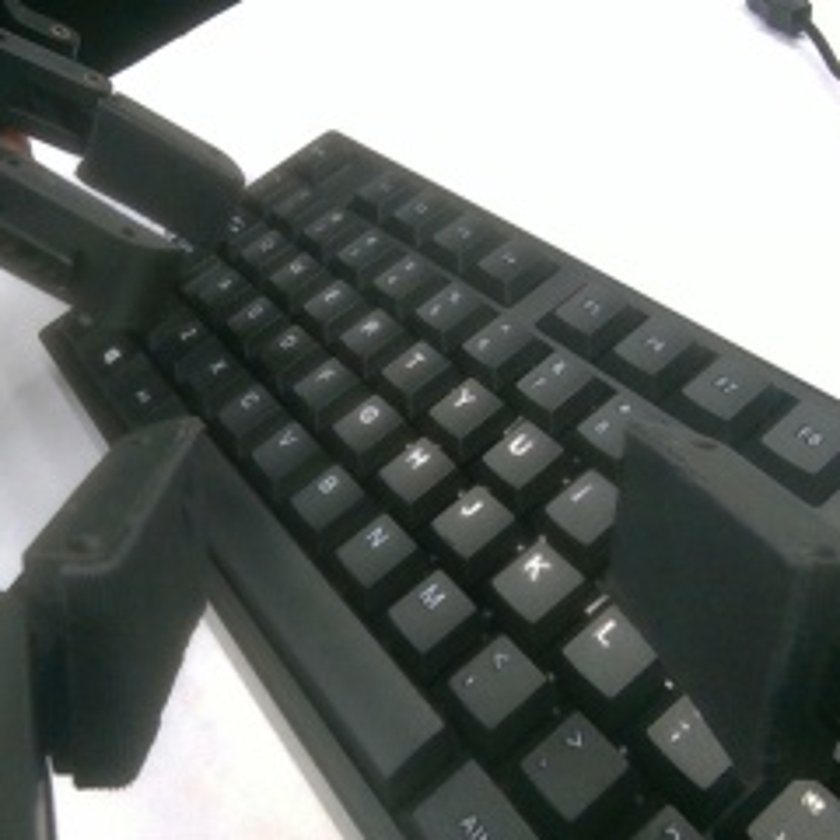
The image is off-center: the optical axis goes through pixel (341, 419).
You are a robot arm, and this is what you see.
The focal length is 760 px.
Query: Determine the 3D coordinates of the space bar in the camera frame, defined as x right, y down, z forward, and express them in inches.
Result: [0.3, 2.2, 5.6]
